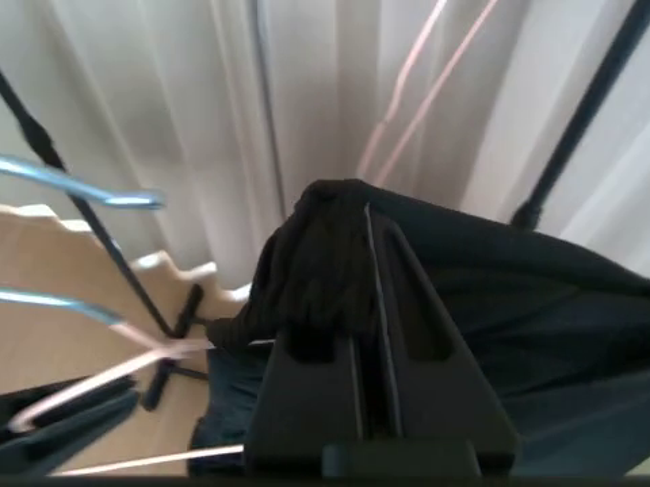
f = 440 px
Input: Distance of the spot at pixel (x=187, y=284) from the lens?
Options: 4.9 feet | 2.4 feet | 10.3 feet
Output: 4.9 feet
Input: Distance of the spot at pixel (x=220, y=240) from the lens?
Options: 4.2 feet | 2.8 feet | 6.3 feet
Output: 4.2 feet
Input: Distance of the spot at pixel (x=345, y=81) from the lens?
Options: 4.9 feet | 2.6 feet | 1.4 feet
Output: 2.6 feet
